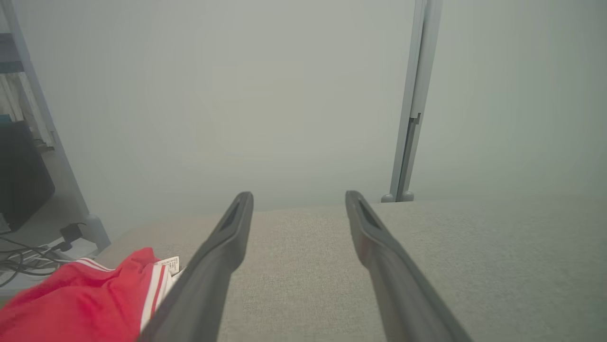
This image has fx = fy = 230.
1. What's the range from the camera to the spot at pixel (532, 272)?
288 millimeters
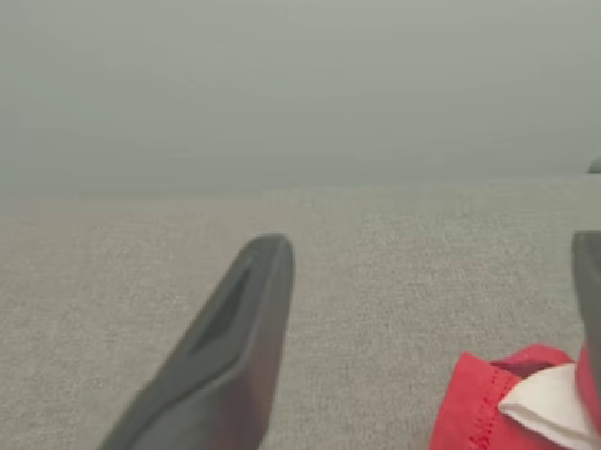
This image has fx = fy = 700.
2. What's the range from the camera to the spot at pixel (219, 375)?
82 millimeters
